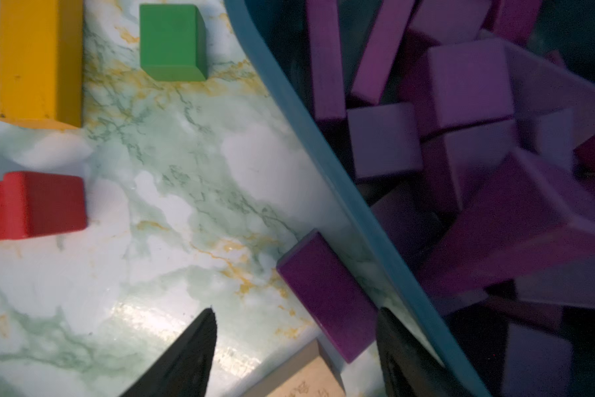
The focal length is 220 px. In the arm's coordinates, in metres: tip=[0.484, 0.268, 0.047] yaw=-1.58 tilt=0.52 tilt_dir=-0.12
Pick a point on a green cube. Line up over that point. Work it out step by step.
Green cube: at (170, 23)
Where the gripper would land: (287, 290)
Gap right in the picture: about -0.063 m
Gap up in the picture: about 0.132 m
Picture right, in the arm's axes = (cos(yaw), sin(yaw)) = (cos(-1.58), sin(-1.58)) = (-0.009, -1.000)
Picture up, in the arm's axes = (-sin(yaw), cos(yaw)) = (1.000, -0.009)
Move = gap right * picture right + gap up * picture up = -0.063 * (-0.009, -1.000) + 0.132 * (1.000, -0.009) = (0.133, 0.062) m
Goal = tip + move = (0.484, 0.268) + (0.133, 0.062) = (0.617, 0.330) m
Distance to move = sqrt(0.133^2 + 0.062^2) = 0.147 m
Already lined up (within 0.02 m)? 0.147 >= 0.02, so no
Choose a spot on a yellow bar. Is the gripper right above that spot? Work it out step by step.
Yellow bar: at (38, 91)
Where the gripper would land: (287, 290)
Gap right in the picture: about -0.127 m
Gap up in the picture: about 0.097 m
Picture right, in the arm's axes = (cos(yaw), sin(yaw)) = (cos(-1.58), sin(-1.58)) = (-0.009, -1.000)
Picture up, in the arm's axes = (-sin(yaw), cos(yaw)) = (1.000, -0.009)
Move = gap right * picture right + gap up * picture up = -0.127 * (-0.009, -1.000) + 0.097 * (1.000, -0.009) = (0.098, 0.126) m
Goal = tip + move = (0.484, 0.268) + (0.098, 0.126) = (0.582, 0.394) m
Distance to move = sqrt(0.098^2 + 0.126^2) = 0.160 m
Lined up (within 0.02 m)? 0.160 >= 0.02, so no
